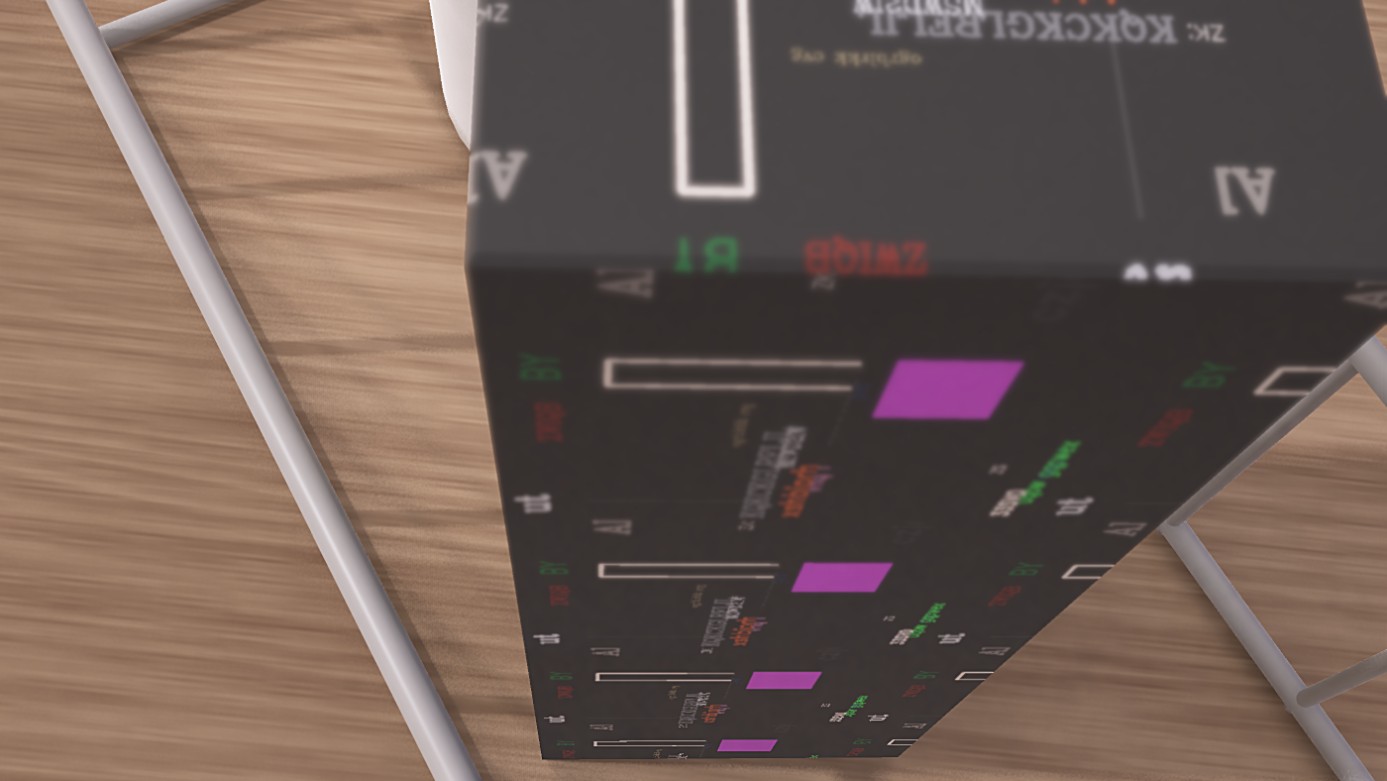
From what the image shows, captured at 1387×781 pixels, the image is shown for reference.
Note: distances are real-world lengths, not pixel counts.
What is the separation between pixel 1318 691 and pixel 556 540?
0.202 meters

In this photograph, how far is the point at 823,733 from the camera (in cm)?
28.0

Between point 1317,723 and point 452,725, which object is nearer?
point 452,725

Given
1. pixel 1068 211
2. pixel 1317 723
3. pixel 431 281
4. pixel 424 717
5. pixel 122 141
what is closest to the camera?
pixel 1068 211

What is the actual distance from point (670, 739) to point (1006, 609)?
0.339 feet

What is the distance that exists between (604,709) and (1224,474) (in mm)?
135

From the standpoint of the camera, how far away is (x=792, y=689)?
0.243 metres

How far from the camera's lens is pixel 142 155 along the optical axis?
24.2cm

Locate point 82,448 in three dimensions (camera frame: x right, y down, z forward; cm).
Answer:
(-13.4, 1.3, 32.1)

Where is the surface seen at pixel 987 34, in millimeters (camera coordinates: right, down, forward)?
(24, -29, 118)

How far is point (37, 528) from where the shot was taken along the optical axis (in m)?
0.313

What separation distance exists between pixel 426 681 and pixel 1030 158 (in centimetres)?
13.1

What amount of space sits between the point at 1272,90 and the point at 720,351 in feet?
0.161

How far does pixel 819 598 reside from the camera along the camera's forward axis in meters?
0.192

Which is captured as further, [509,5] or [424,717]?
[424,717]

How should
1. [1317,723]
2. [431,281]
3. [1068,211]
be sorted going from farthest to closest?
[431,281]
[1317,723]
[1068,211]

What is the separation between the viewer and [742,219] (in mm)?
110

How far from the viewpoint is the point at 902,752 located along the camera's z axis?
0.300 m

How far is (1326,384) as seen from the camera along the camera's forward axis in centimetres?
25.5

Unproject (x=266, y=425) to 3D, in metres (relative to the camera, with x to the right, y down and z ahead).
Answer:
(-0.066, 0.005, 0.225)

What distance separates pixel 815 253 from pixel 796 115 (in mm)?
12

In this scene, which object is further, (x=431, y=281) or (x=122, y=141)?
(x=431, y=281)

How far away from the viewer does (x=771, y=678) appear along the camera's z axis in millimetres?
235
